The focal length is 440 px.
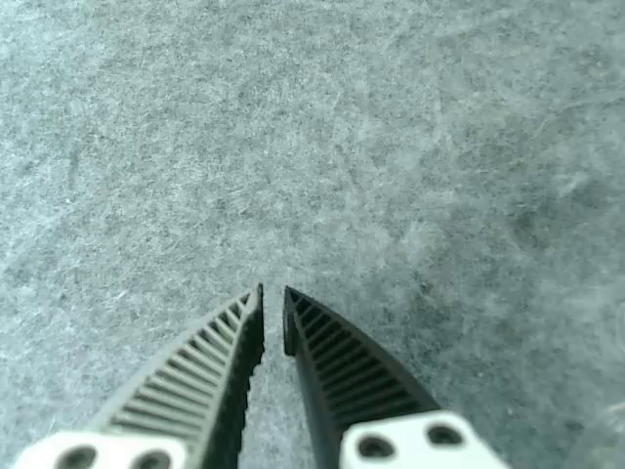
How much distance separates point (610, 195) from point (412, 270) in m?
0.068

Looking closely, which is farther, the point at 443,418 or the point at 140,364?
the point at 140,364

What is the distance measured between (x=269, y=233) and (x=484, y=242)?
0.073 m

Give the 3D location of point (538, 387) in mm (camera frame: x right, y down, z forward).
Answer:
(68, 45, 133)

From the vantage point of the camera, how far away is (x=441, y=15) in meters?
0.166

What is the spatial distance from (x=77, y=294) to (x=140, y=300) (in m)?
0.024

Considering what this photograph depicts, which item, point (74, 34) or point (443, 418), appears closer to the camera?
point (443, 418)

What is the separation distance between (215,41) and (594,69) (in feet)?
0.461

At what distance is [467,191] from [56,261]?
0.488 ft

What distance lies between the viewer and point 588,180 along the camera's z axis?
0.477 feet

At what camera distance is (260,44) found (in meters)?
0.174

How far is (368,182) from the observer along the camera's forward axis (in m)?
0.155

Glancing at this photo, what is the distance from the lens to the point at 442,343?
13.9cm

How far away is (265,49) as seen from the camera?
0.173 metres

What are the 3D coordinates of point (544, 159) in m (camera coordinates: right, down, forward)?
(0.078, -0.026, 0.149)

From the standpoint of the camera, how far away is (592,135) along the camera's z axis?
0.489ft

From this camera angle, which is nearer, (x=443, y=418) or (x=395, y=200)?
(x=443, y=418)

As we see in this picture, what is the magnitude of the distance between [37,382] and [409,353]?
12.6 centimetres

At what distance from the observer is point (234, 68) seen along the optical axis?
173 mm

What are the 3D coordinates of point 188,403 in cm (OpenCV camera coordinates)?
(-2.4, 3.2, 8.5)

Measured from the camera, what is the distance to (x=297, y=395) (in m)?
0.140
